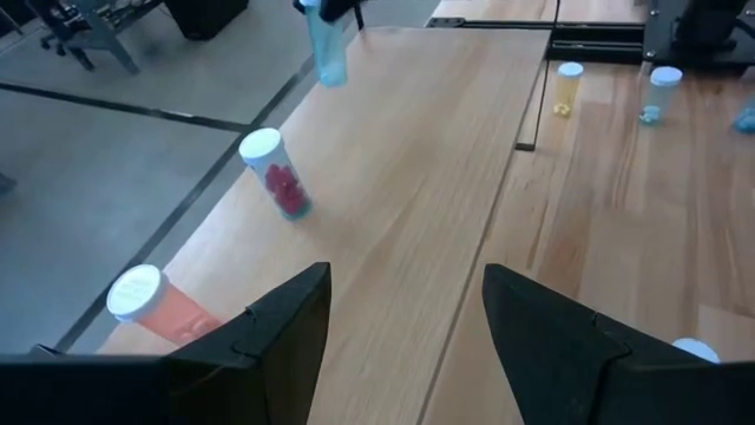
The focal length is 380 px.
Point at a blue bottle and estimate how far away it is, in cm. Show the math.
Location: (326, 31)
Edge pixels: (313, 44), (343, 37)
Apparent span = sqrt((343 - 313)^2 + (44 - 37)^2) = 31 px
Real span ≈ 2.1 cm
Depth = focal length * real span / apparent span = 380 * 2.1 / 31 = 25.7 cm
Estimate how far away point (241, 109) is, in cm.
218.2
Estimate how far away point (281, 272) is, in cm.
24.2
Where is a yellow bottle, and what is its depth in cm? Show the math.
Location: (570, 70)
Edge pixels: (558, 115), (572, 63)
Apparent span = sqrt((572 - 558)^2 + (115 - 63)^2) = 54 px
Real span ≈ 6.5 cm
Depth = focal length * real span / apparent span = 380 * 6.5 / 54 = 45.7 cm
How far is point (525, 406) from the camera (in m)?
0.084
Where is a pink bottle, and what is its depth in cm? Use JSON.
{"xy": [148, 301], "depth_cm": 17.2}
